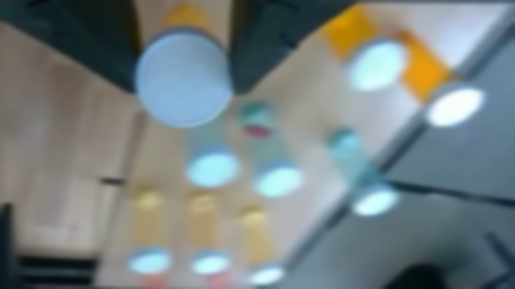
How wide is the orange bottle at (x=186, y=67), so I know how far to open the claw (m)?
0.025m
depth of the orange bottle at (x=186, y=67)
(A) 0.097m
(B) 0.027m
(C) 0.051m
(A) 0.097m
